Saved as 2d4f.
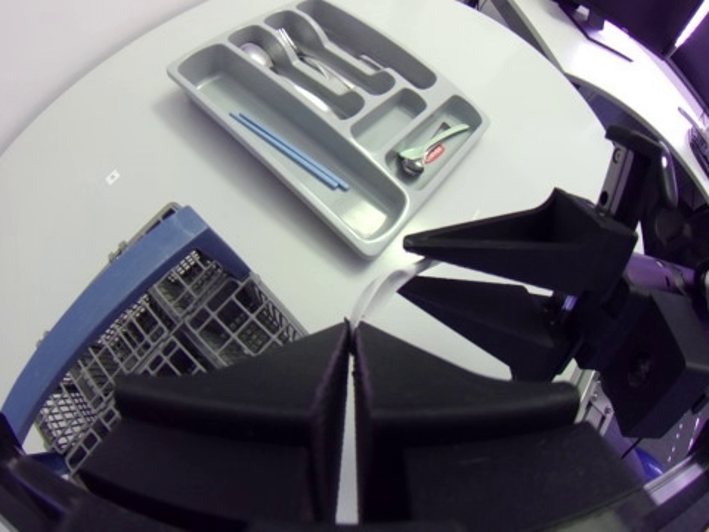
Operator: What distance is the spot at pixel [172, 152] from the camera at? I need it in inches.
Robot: 14.0 in, roughly.
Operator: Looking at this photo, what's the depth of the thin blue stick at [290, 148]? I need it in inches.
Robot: About 14.8 in from the camera.
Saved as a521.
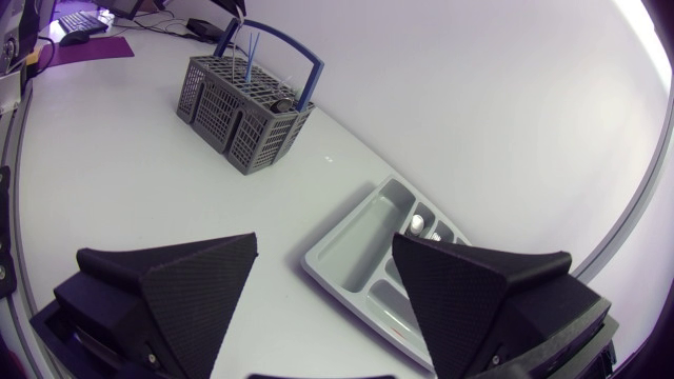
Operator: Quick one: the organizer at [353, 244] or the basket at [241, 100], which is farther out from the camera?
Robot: The organizer is further away.
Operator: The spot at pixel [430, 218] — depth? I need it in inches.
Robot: Estimated at 20.4 in.
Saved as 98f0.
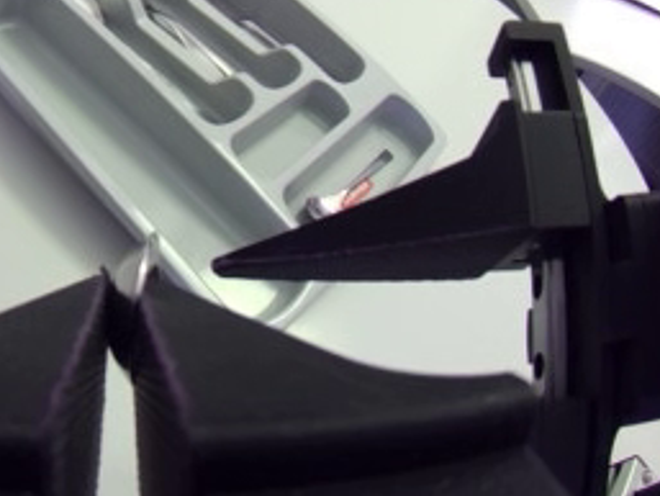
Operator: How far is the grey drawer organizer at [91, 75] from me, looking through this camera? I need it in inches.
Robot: I'd say 16.0 in.
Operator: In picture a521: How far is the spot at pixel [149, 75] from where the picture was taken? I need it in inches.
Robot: Around 17.1 in.
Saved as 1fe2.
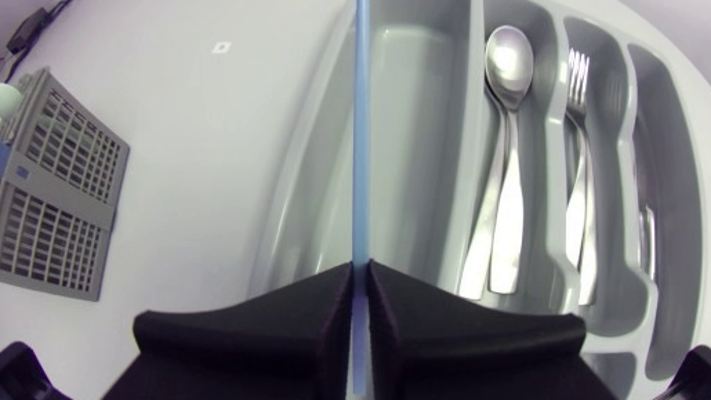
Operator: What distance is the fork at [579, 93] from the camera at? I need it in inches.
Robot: It's roughly 7.6 in from the lens.
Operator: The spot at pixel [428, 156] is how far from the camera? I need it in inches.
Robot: About 7.8 in.
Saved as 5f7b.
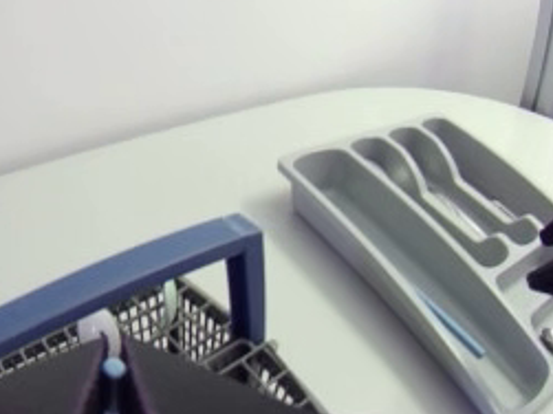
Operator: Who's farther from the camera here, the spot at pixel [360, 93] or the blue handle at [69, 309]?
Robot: The spot at pixel [360, 93] is deeper.
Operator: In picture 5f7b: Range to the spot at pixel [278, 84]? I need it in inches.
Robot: About 31.1 in.
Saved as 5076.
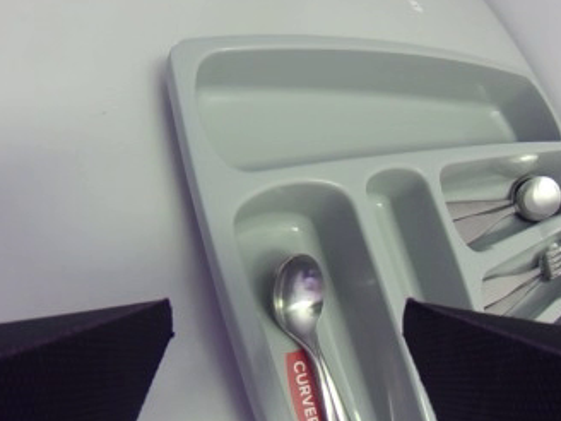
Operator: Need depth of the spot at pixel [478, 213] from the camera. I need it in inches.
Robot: Somewhere near 10.7 in.
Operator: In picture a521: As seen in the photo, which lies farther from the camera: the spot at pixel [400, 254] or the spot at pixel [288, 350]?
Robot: The spot at pixel [288, 350] is further away.
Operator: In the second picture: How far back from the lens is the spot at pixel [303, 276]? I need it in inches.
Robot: Estimated at 11.4 in.
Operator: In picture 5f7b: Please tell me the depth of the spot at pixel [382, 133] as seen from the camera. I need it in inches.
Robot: That's 23.8 in.
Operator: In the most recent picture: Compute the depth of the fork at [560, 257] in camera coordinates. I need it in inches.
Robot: Close to 11.4 in.
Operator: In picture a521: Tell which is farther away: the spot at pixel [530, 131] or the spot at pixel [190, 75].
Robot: The spot at pixel [530, 131], by depth.
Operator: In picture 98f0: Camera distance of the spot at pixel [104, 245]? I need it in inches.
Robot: The spot at pixel [104, 245] sits about 14.2 in away.
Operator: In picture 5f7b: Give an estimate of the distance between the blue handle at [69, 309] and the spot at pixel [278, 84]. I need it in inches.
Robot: ~26.8 in
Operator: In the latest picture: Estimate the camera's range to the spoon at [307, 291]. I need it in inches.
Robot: That's 7.0 in.
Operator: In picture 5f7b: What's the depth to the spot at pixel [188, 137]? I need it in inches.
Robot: Somewhere near 26.6 in.
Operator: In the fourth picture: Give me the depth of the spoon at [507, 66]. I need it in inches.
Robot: Around 7.7 in.
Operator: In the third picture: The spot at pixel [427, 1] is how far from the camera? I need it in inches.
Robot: About 27.9 in from the camera.
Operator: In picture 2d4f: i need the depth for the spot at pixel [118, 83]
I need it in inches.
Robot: I'd say 14.6 in.
